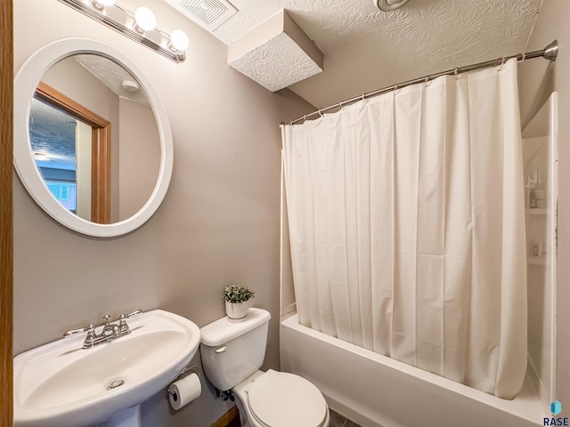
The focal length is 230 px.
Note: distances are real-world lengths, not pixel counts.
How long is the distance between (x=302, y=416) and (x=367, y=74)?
2.14m

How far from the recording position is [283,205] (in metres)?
1.83

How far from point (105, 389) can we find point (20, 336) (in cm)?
33

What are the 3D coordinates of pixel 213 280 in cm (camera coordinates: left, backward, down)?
(42, -135, 40)

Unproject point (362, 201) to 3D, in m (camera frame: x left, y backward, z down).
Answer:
(-0.48, -1.44, -0.08)

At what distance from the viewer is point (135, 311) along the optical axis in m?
1.02

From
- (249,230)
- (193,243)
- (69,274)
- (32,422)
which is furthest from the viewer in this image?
(249,230)

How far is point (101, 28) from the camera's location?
37.5 inches

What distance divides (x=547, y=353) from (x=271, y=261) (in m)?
1.48

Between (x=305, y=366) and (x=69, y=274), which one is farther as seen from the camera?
(x=305, y=366)

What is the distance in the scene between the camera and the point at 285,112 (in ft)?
6.25

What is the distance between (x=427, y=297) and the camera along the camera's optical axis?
124 cm

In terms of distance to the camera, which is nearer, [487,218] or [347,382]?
[487,218]

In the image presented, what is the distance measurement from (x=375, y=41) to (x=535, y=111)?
918 millimetres

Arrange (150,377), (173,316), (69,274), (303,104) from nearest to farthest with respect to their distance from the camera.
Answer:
(150,377), (69,274), (173,316), (303,104)

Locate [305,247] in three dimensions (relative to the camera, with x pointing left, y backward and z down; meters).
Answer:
(-0.15, -1.75, 0.26)

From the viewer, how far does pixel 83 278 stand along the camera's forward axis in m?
0.89

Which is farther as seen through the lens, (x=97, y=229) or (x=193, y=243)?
(x=193, y=243)

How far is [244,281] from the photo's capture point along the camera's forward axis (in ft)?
5.07

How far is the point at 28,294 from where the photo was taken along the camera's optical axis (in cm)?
77

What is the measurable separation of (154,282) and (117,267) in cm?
18

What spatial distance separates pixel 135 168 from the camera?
1.05 meters

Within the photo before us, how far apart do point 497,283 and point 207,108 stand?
175cm
